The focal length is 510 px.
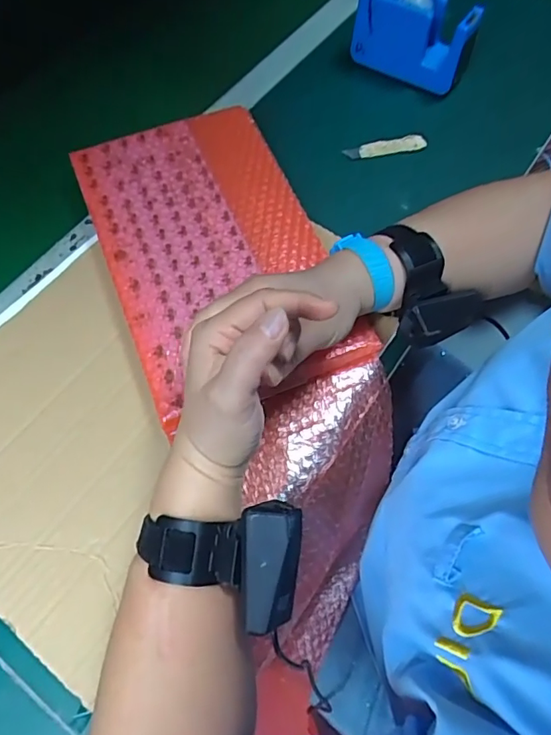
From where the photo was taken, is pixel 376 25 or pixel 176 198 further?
pixel 376 25

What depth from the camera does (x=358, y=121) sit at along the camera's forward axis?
1.895ft

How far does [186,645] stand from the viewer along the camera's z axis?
28.6cm

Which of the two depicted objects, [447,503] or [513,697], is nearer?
[513,697]

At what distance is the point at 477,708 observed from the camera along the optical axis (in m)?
0.203

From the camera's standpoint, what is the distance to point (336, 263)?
389mm

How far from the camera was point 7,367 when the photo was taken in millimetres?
436

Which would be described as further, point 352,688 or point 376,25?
point 376,25

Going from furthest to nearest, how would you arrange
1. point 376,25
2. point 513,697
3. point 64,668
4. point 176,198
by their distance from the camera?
point 376,25 > point 176,198 > point 64,668 > point 513,697

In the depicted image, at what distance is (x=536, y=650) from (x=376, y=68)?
62.1 cm

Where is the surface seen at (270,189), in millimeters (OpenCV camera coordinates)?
(-5, -174, 495)

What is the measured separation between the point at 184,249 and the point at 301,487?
232 mm

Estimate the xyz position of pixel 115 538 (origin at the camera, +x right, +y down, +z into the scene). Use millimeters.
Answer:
(-117, 125, 382)

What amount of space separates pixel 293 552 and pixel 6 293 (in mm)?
361

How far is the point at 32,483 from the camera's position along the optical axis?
0.400 meters

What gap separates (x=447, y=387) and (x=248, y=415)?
1.411 ft

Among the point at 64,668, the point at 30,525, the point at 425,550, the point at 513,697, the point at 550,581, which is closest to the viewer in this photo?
the point at 513,697

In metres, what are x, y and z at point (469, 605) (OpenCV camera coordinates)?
(0.086, 0.105, 0.231)

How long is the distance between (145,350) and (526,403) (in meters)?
0.281

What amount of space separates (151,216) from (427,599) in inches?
15.33

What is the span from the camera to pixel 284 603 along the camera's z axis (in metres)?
0.299

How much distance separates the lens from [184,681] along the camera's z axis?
0.926 ft

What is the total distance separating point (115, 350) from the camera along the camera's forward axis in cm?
43.9
